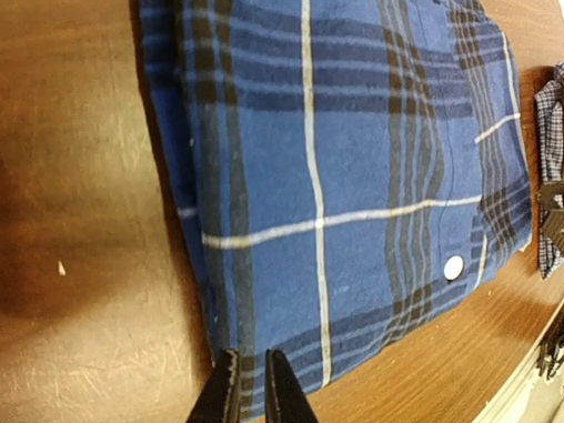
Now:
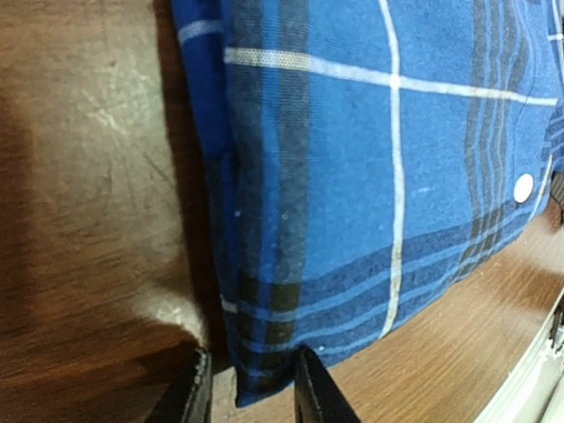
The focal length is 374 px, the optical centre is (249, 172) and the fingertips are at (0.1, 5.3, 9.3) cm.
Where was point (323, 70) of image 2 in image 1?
[260, 239]
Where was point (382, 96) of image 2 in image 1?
[308, 236]
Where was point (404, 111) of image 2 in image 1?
[328, 240]
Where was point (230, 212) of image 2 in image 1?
[212, 317]
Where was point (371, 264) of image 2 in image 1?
[303, 339]
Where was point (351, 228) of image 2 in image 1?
[285, 321]
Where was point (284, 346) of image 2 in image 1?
[249, 393]
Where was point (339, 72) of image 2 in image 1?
[273, 235]
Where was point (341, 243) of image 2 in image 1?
[278, 331]
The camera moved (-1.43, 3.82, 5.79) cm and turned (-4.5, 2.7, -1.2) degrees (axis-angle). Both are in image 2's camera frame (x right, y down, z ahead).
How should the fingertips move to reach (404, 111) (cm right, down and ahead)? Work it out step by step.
Same point in image 1: (328, 240)
Lens distortion: too large to triangulate
Depth by eye ≈ 9.5 cm
Right of the camera ≈ 4.2 cm
Down from the camera ≈ -1.7 cm
From the fingertips = (right, down, depth) - fingertips = (4.2, -1.7, 9.5) - (0.1, 5.3, 9.3) = (4.1, -7.0, 0.2) cm
Would the fingertips close on that exact spot? no
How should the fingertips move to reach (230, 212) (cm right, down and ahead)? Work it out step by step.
Same point in image 1: (212, 317)
Lens distortion: too large to triangulate
Depth by eye ≈ 8.1 cm
Right of the camera = (x - centre x) × depth / focal length = (230 - 249) × 8.1 / 374 = -0.4 cm
Down from the camera = (y - centre y) × depth / focal length = (212 - 172) × 8.1 / 374 = 0.9 cm
From the fingertips = (right, down, depth) - fingertips = (-0.4, 0.9, 8.1) - (0.1, 5.3, 9.3) = (-0.5, -4.4, -1.2) cm
Would the fingertips close on that exact spot? no
